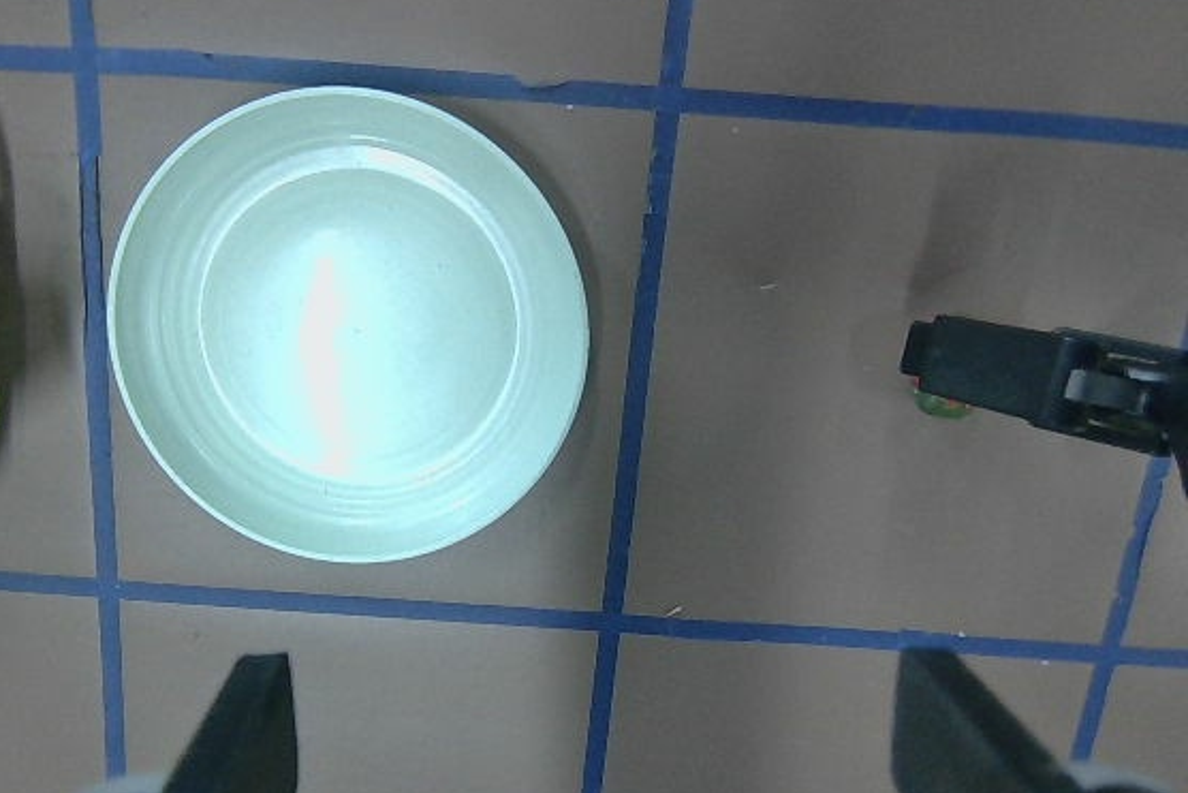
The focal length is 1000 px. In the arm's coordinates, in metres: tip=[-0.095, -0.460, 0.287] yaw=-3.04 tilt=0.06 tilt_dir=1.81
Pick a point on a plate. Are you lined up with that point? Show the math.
Plate: at (349, 328)
Going straight down, the gripper lands at: (557, 352)
Offset right in the image ≈ -0.089 m
Offset up in the image ≈ 0.011 m
Image right, in the arm's axes = (cos(yaw), sin(yaw)) = (cos(-3.04), sin(-3.04)) = (-0.995, -0.101)
Image up, in the arm's axes = (-sin(yaw), cos(yaw)) = (0.101, -0.995)
Move = offset right × image right + offset up × image up = -0.089 × (-0.995, -0.101) + 0.011 × (0.101, -0.995) = (0.090, -0.002) m
Goal = tip + move = (-0.095, -0.460) + (0.090, -0.002) = (-0.005, -0.462) m
Length of the move = √(0.090² + (-0.002)²) = 0.090 m
Lined up (within 0.02 m)? 0.090 ≥ 0.02, so no
